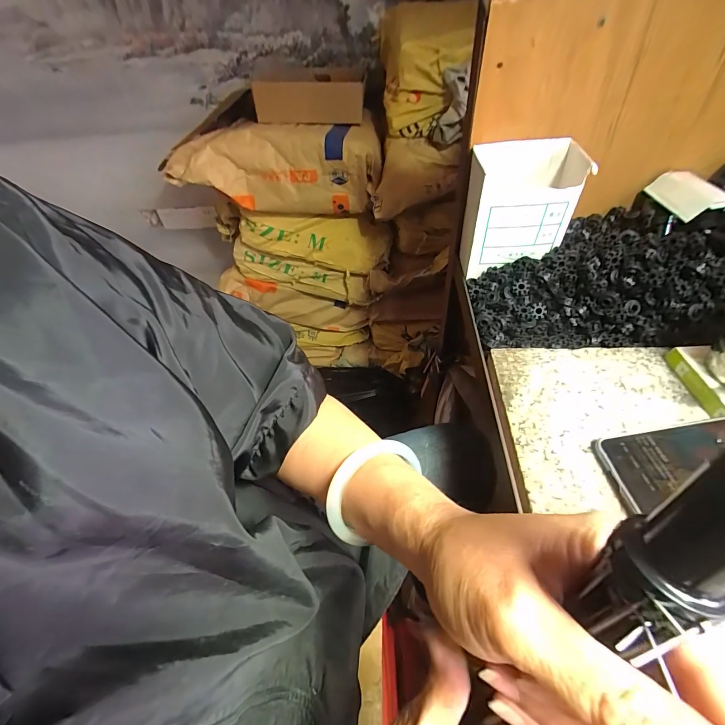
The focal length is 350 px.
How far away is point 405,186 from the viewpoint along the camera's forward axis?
87.0cm

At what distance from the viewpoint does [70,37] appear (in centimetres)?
112.8

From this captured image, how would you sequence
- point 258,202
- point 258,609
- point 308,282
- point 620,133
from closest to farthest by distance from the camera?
point 258,609 → point 620,133 → point 258,202 → point 308,282

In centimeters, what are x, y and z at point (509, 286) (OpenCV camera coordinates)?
(18.8, -9.8, 44.4)

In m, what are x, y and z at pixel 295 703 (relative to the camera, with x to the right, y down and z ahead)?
(-0.050, 0.253, 0.258)

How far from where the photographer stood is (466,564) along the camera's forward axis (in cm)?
12.6

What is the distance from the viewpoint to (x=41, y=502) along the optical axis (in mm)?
125

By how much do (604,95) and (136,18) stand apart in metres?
1.40

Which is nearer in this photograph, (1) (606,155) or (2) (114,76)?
(1) (606,155)

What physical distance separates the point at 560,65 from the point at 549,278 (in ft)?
0.71

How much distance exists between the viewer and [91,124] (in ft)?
4.41

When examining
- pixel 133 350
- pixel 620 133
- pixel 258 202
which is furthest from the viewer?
pixel 258 202

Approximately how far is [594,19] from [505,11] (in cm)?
8.7

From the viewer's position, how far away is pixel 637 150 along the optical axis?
1.456 feet

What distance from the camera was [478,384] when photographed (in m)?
0.75

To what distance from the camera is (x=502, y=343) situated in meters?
0.41

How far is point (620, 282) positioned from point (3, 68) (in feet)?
6.51

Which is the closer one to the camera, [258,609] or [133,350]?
[133,350]

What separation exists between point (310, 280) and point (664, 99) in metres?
0.91

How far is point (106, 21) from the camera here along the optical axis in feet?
3.54

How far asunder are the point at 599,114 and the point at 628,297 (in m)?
0.22

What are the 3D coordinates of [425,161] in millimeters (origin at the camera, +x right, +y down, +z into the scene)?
(159, -504, 872)

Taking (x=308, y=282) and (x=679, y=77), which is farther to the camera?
(x=308, y=282)
